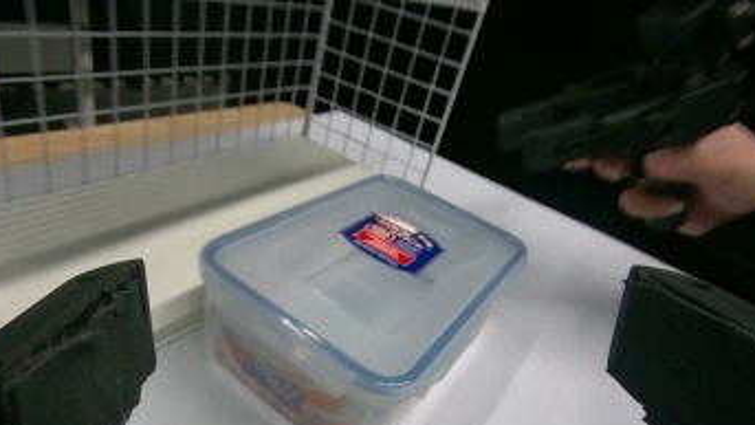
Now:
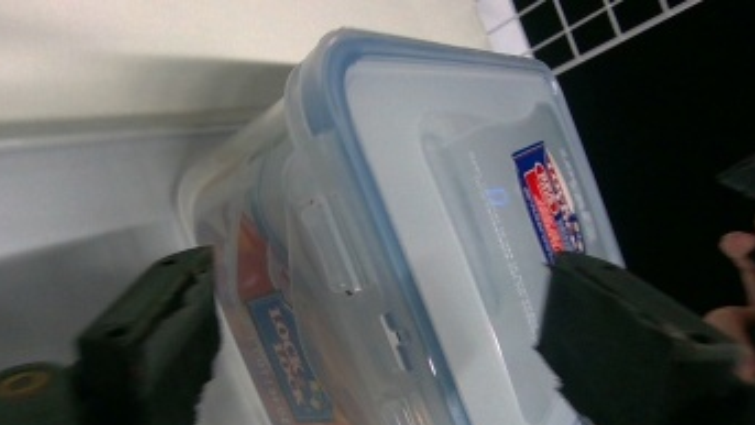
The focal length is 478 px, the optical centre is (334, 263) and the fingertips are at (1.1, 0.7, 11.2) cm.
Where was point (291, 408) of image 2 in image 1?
[292, 407]
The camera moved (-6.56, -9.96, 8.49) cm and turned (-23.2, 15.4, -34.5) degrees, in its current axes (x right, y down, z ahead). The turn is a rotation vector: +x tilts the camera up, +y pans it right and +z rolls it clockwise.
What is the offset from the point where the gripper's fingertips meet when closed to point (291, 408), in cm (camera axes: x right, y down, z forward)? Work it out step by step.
In image 1: (292, 407)
Lens distortion: small
Corrected for the turn = (292, 407) rotated by (23.2, -15.4, 34.5) degrees = (143, 131)
Parallax in y = 131 - 408 = -277 px
Pixels from centre = 131 - 263 = -132 px
Depth = (focal length * move down - pixels from centre * move ahead) / parallax = (478 * (-9.96) - (-132) * 8.49) / (-277) = (-4760.88 - (-1120.68)) / (-277) = -3640.2 / (-277) = 13.1 cm
Right of the camera = (x - centre x) * depth / focal length = (291 - 334) * 13.1 / 478 = -1.2 cm
Down from the camera = (y - centre y) * depth / focal length = (408 - 263) * 13.1 / 478 = 4.0 cm
Offset = (right, down, depth) - fingertips = (-1.2, 4.0, 13.1) - (1.1, 0.7, 11.2) = (-2.3, 3.3, 1.9) cm
If I closed now, would that point be between the fingertips? no
